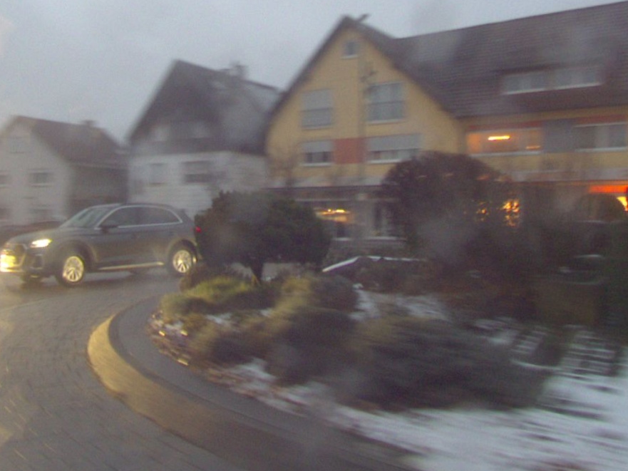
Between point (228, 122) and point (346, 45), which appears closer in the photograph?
point (346, 45)

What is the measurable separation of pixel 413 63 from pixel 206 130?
1387 cm

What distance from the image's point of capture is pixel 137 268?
14.7 meters

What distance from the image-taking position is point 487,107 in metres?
35.6

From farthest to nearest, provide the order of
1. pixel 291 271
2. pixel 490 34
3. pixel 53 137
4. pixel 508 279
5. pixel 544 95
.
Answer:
pixel 53 137 > pixel 490 34 > pixel 544 95 > pixel 291 271 > pixel 508 279

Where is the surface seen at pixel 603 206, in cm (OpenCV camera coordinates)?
(268, -28, 723)

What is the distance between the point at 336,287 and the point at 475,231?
146 centimetres

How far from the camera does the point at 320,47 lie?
39.8m

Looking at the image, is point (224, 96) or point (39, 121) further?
point (39, 121)

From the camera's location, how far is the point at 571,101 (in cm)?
3377

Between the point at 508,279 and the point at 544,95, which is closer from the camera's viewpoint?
the point at 508,279

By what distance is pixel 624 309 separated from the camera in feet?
20.4

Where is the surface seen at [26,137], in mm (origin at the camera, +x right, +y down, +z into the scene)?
(-22581, -7457, 53065)

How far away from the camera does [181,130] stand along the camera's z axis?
47.3 metres

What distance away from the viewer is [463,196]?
7.25m

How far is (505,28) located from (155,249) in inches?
1229

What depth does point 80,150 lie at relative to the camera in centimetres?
5495

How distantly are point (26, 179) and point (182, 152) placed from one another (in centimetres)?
1488

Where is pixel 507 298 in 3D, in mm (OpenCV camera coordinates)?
(1564, 493, 6298)

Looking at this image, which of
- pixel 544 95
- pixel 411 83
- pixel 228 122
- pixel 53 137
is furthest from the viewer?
pixel 53 137

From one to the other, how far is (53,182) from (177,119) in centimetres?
1218

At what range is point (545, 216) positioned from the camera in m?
7.03

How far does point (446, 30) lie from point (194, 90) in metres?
16.2
